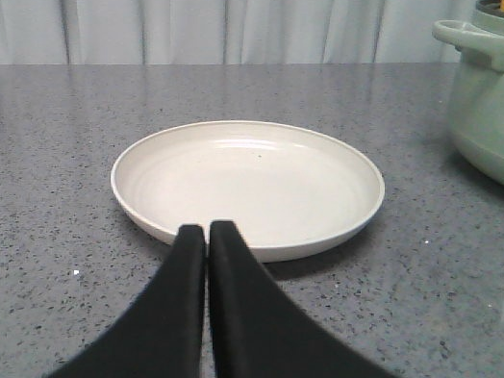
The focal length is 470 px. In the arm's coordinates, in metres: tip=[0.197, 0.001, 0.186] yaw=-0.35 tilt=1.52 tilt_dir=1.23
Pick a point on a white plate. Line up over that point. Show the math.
White plate: at (297, 190)
Spot straight below the gripper: below the picture
Error right in the picture ≈ 0.075 m
Error up in the picture ≈ 0.218 m
Picture right, in the arm's axes = (cos(yaw), sin(yaw)) = (cos(-0.35), sin(-0.35)) = (0.939, -0.343)
Picture up, in the arm's axes = (-sin(yaw), cos(yaw)) = (0.343, 0.939)
Move = error right × picture right + error up × picture up = 0.075 × (0.939, -0.343) + 0.218 × (0.343, 0.939) = (0.145, 0.179) m
New position = tip + move = (0.197, 0.001) + (0.145, 0.179) = (0.342, 0.180) m
Distance to move = √(0.145² + 0.179²) = 0.230 m
Lined up before moving (within 0.02 m)? 0.230 ≥ 0.02, so no
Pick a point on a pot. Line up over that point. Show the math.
Pot: at (486, 106)
Spot straight below the gripper: below the picture
Error right in the picture ≈ 0.214 m
Error up in the picture ≈ 0.236 m
Picture right, in the arm's axes = (cos(yaw), sin(yaw)) = (cos(-0.35), sin(-0.35)) = (0.939, -0.343)
Picture up, in the arm's axes = (-sin(yaw), cos(yaw)) = (0.343, 0.939)
Move = error right × picture right + error up × picture up = 0.214 × (0.939, -0.343) + 0.236 × (0.343, 0.939) = (0.282, 0.148) m
New position = tip + move = (0.197, 0.001) + (0.282, 0.148) = (0.479, 0.149) m
Distance to move = √(0.282² + 0.148²) = 0.318 m
Lined up before moving (within 0.02 m)? 0.318 ≥ 0.02, so no
